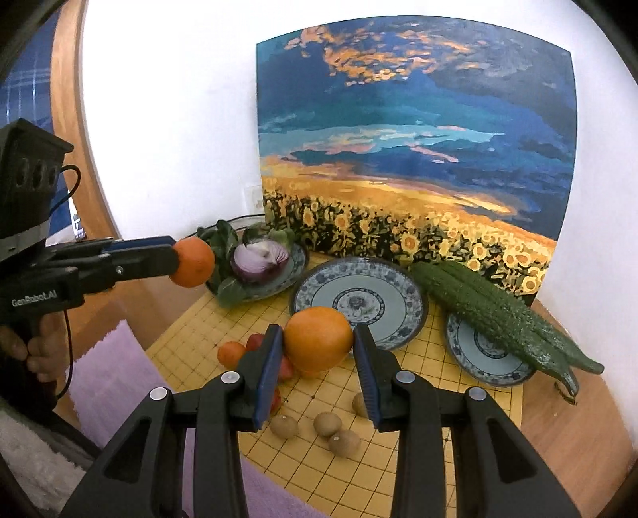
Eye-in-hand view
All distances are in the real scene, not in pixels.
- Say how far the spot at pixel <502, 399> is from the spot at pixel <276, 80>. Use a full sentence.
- The real-world distance between the spot at pixel <502, 399> and the spot at pixel <276, 80> is approximately 538 mm.
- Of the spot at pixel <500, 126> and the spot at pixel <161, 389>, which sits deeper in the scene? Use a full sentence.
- Between the spot at pixel <500, 126> and the spot at pixel <161, 389>, the one lying at greater depth is the spot at pixel <500, 126>.
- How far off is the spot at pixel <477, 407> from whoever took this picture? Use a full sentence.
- The depth of the spot at pixel <477, 407> is 57 mm.
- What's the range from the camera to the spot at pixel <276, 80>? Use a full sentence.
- From the lens, the spot at pixel <276, 80> is about 310 mm away.
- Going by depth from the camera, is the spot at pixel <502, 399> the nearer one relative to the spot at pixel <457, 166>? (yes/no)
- Yes.
